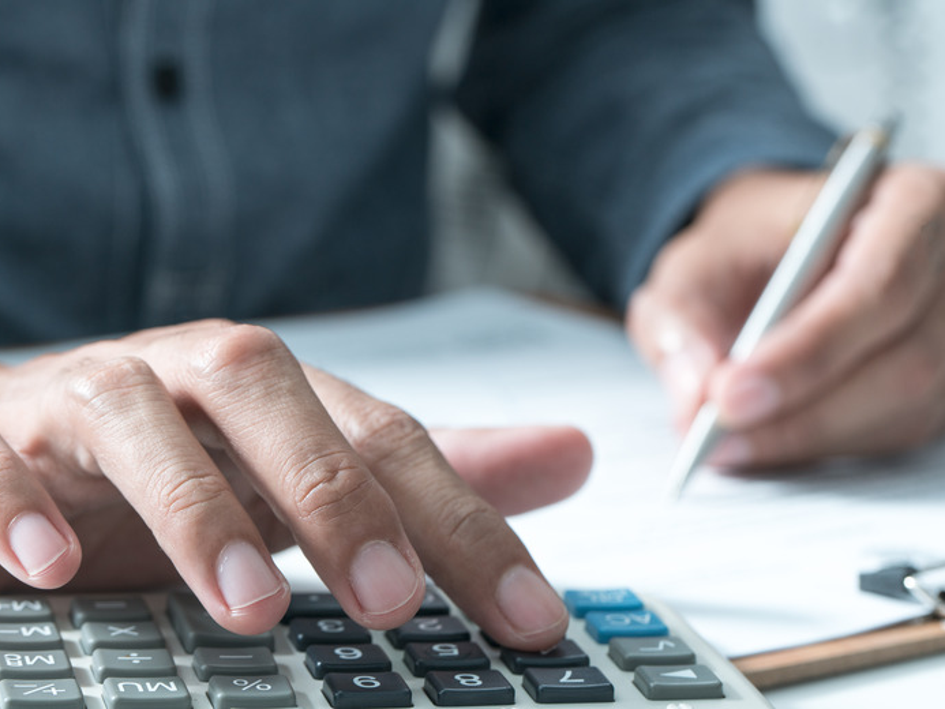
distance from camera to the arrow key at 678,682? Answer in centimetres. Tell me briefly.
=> Looks like 28.4 cm.
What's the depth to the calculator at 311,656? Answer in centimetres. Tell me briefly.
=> I'd say 28.5 cm.
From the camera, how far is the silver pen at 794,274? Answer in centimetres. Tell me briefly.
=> I'd say 44.5 cm.
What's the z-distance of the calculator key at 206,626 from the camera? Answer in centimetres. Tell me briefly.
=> About 29.2 cm.
